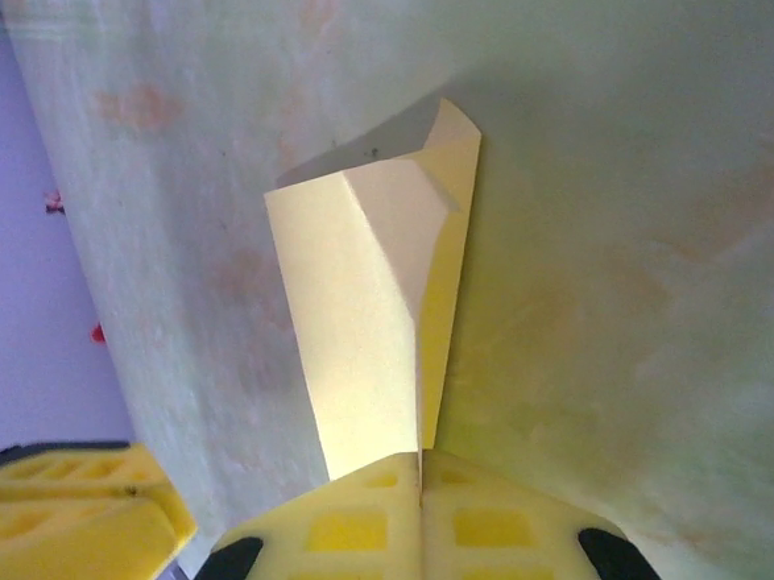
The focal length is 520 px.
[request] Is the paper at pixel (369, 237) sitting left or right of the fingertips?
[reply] Left.
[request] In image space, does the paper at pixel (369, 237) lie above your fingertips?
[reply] Yes.
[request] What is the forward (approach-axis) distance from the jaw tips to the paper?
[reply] 1.7 inches.
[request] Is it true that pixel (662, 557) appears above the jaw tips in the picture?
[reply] No.
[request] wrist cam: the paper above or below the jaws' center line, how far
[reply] Up: 1.2 inches.
